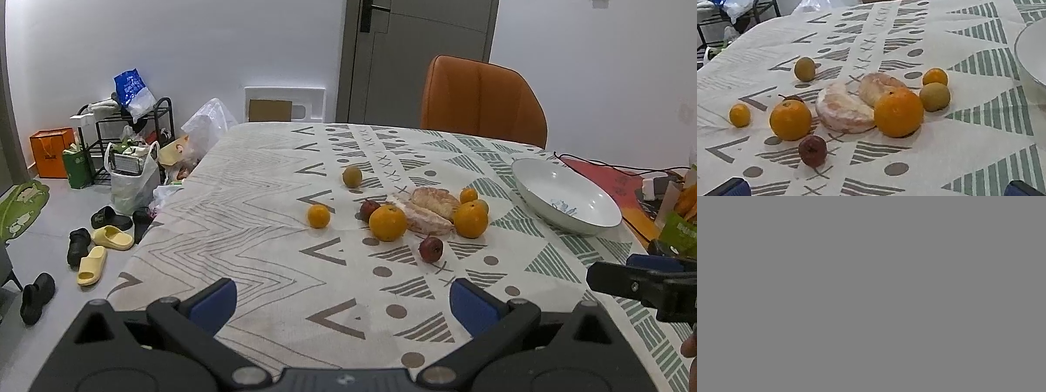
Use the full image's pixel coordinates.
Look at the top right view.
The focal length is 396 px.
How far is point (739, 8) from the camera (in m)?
1.901
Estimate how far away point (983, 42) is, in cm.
44.7
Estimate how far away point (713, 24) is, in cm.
206.5
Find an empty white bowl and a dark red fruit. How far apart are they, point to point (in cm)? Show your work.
Empty white bowl: at (1038, 51), depth ≈ 36.4 cm
Dark red fruit: at (812, 150), depth ≈ 31.6 cm
Offset in the image plane ≈ 22.9 cm
Depth offset = 36.4 − 31.6 = 4.8 cm
Total distance = √(offset in the image plane² + depth offset²) = √(22.9² + 4.8²) = 23.4 cm
